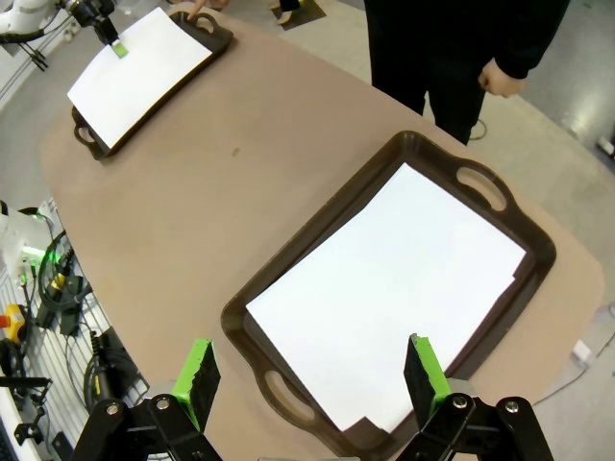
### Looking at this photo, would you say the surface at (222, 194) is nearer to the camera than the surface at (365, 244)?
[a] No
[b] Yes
a

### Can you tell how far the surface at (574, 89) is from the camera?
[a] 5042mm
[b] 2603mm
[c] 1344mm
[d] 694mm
c

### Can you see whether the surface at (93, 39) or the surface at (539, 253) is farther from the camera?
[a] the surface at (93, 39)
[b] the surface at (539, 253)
a

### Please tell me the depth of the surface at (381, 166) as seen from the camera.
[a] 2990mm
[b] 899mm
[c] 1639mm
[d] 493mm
d

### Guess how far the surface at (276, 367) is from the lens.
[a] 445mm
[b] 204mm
a

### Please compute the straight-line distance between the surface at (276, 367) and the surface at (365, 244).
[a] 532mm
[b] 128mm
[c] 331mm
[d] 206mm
d

